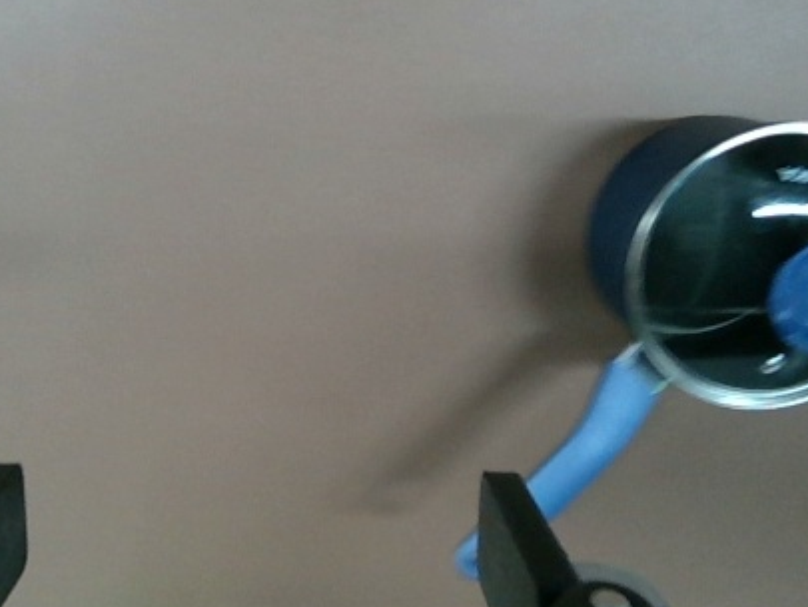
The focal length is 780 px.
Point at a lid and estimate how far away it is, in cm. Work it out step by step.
Position in the image: (781, 254)
Edges: (778, 124), (778, 406)
Apparent size = 406 - 124 = 282 px
Real size ≈ 16.5 cm
Depth = focal length × real size / apparent size = 780 × 16.5 / 282 = 45.6 cm
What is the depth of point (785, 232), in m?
0.43
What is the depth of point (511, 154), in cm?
51.0
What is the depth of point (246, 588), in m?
0.59
